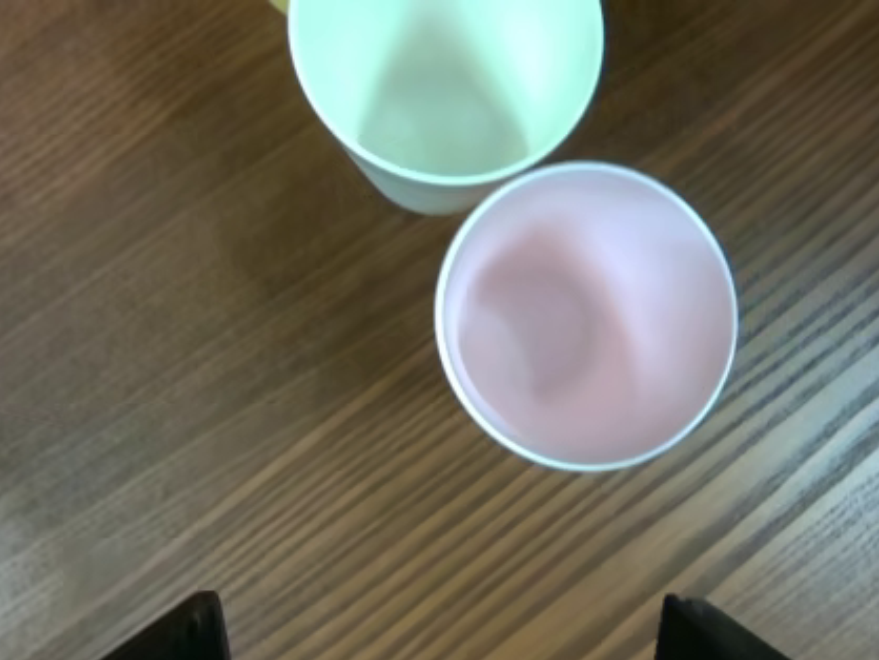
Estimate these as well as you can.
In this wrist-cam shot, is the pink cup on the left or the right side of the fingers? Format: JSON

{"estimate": "right"}

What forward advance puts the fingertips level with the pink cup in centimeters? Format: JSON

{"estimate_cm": 16.8}

